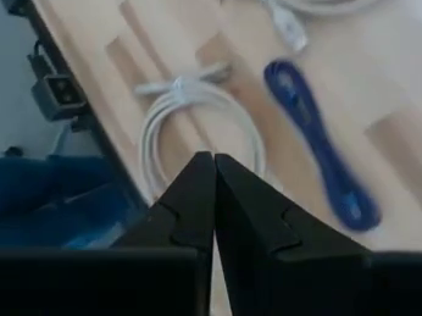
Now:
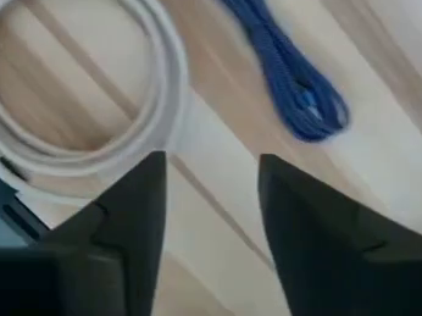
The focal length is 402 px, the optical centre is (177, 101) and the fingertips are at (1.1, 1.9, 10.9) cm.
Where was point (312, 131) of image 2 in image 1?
[354, 221]
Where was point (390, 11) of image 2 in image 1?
[421, 146]
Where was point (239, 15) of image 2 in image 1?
[306, 135]
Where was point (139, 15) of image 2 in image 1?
[241, 125]
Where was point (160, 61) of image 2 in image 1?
[250, 152]
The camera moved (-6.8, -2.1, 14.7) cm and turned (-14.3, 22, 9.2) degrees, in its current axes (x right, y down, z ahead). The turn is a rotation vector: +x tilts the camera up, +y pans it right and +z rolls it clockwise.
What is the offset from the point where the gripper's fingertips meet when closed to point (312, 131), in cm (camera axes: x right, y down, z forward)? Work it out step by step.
Match in image 1: (354, 221)
Lens distortion: small
Corrected for the turn = (354, 221) rotated by (14.3, -22, -9.2) degrees = (193, 96)
Parallax in x = 193 - 312 = -119 px
Pixels from centre = 193 - 177 = 16 px
Depth = (focal length · move right - pixels from centre · move ahead) / parallax = (402 · (-6.8) - 16 · 14.7) / (-119) = (-2733.6 - 235.2) / (-119) = -2968.8 / (-119) = 24.9 cm
Right of the camera = (x - centre x) · depth / focal length = (312 - 177) · 24.9 / 402 = 8.4 cm
Down from the camera = (y - centre y) · depth / focal length = (131 - 101) · 24.9 / 402 = 1.9 cm
From the fingertips = (right, down, depth) - fingertips = (8.4, 1.9, 24.9) - (1.1, 1.9, 10.9) = (7.3, 0.0, 14.0) cm
Between the fingers? no
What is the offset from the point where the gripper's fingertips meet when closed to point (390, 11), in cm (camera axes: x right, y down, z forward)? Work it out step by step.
Match in image 1: (421, 146)
Lens distortion: small
Corrected for the turn = (421, 146) rotated by (14.3, -22, -9.2) degrees = (240, 22)
Parallax in x = 240 - 390 = -150 px
Pixels from centre = 240 - 177 = 63 px
Depth = (focal length · move right - pixels from centre · move ahead) / parallax = (402 · (-6.8) - 63 · 14.7) / (-150) = (-2733.6 - 926.1) / (-150) = -3659.7 / (-150) = 24.4 cm
Right of the camera = (x - centre x) · depth / focal length = (390 - 177) · 24.4 / 402 = 12.9 cm
Down from the camera = (y - centre y) · depth / focal length = (11 - 101) · 24.4 / 402 = -5.5 cm
From the fingertips = (right, down, depth) - fingertips = (12.9, -5.5, 24.4) - (1.1, 1.9, 10.9) = (11.8, -7.4, 13.5) cm
Between the fingers? no
